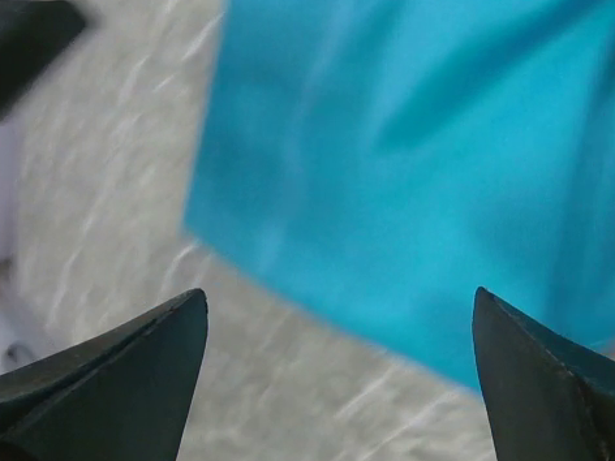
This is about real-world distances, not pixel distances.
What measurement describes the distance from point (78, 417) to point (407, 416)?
0.227 metres

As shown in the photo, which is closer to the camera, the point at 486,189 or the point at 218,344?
the point at 486,189

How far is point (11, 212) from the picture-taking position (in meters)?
0.688

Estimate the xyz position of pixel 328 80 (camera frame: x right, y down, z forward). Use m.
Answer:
(0.011, -0.077, 0.264)

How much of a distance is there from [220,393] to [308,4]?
285 millimetres

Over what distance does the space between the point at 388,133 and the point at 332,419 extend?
18.6 cm

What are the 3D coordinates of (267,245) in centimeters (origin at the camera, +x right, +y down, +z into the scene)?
(-2.3, 0.9, 31.2)

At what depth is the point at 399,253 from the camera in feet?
0.761

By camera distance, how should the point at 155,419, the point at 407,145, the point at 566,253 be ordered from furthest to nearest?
the point at 407,145
the point at 566,253
the point at 155,419

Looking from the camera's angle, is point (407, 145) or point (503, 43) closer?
point (503, 43)

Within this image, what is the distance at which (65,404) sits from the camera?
80 millimetres

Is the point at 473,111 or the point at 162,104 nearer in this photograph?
the point at 473,111

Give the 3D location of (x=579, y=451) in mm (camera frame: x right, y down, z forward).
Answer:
(40, 33, 72)

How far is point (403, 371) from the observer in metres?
0.277

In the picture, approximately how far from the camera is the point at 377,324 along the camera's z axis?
0.828 feet

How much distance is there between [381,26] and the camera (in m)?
0.228

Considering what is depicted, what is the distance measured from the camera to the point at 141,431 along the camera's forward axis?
0.106m

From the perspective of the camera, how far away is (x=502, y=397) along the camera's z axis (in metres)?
0.112

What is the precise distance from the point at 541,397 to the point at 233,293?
0.992ft

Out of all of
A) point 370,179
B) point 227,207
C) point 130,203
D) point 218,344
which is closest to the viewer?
point 370,179

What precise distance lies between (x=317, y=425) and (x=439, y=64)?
23.5 centimetres

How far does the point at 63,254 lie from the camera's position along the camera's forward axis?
578 mm

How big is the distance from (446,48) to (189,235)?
0.868 ft
